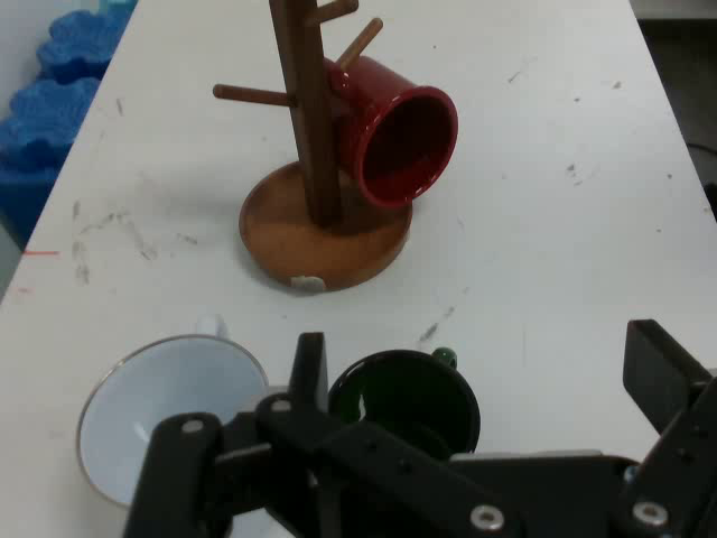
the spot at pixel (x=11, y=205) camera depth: 733 mm
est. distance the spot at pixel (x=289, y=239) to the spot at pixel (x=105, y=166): 212 mm
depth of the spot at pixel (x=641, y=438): 453 mm
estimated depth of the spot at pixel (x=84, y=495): 440 mm
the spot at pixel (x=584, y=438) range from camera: 454 mm
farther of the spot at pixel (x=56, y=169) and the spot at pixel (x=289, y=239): the spot at pixel (x=56, y=169)
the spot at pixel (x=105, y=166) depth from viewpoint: 637 mm
